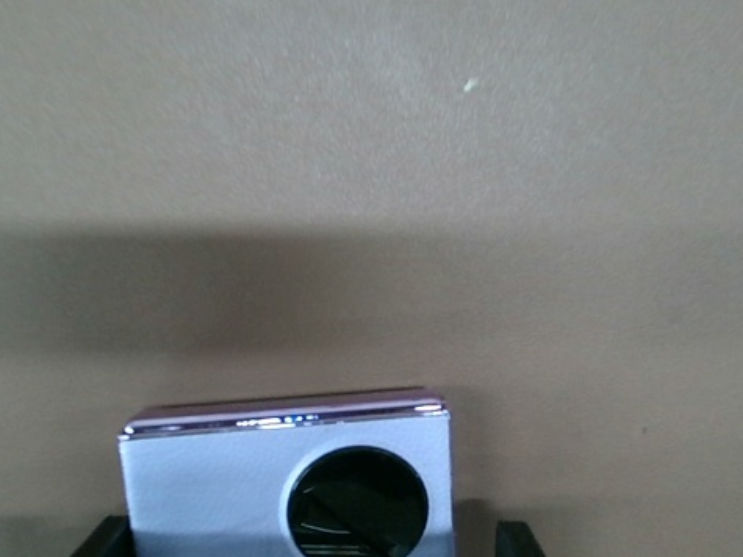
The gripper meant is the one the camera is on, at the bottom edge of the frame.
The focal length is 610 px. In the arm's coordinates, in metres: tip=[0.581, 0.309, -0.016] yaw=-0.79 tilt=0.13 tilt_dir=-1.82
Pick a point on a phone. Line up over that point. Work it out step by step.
Phone: pixel (219, 517)
Spot straight below the gripper: (318, 533)
Error right in the image ≈ -0.022 m
Error up in the image ≈ 0.019 m
Image right, in the arm's axes = (cos(yaw), sin(yaw)) = (cos(-0.79), sin(-0.79)) = (0.704, -0.710)
Image up, in the arm's axes = (-sin(yaw), cos(yaw)) = (0.710, 0.704)
Move = error right · image right + error up · image up = -0.022 · (0.704, -0.710) + 0.019 · (0.710, 0.704) = (-0.002, 0.029) m
Target = tip + move = (0.581, 0.309) + (-0.002, 0.029) = (0.579, 0.338) m
Distance to move = √((-0.002)² + 0.029²) = 0.029 m
Lined up already (within 0.02 m)? 0.029 ≥ 0.02, so no
